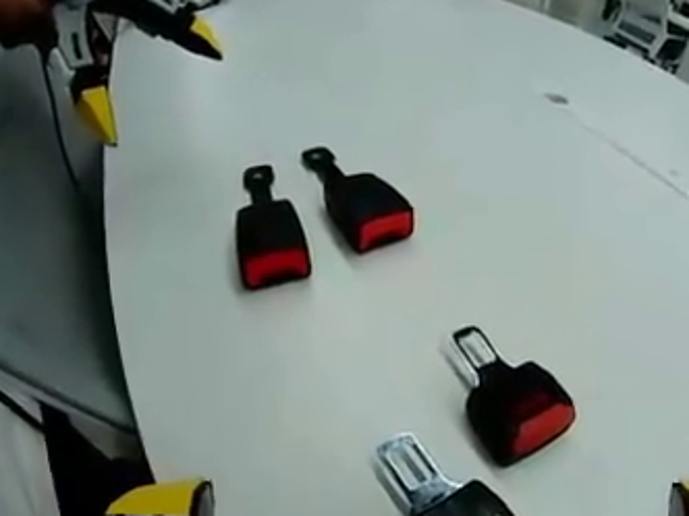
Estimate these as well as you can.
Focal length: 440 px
Operator: quick q: point column 631, row 374 farther from cam than point column 634, row 253?
Robot: no
Operator: Checking: how far is point column 316, row 316 from my camera right now? A rough figure will do.
Robot: 296 millimetres
Operator: Say which is more distant from the camera: point column 57, row 405 or point column 524, row 81.
Robot: point column 524, row 81
Operator: What depth would a depth sensor at the camera report for point column 424, row 309? A rough figure will do.
Robot: 300 millimetres
Operator: How far are point column 634, row 253 and point column 57, row 405 from each other? A rough figure will do.
Robot: 474 millimetres
Operator: Please report the distance between the lens and point column 289, row 260. A rough figure will do.
Robot: 305 millimetres
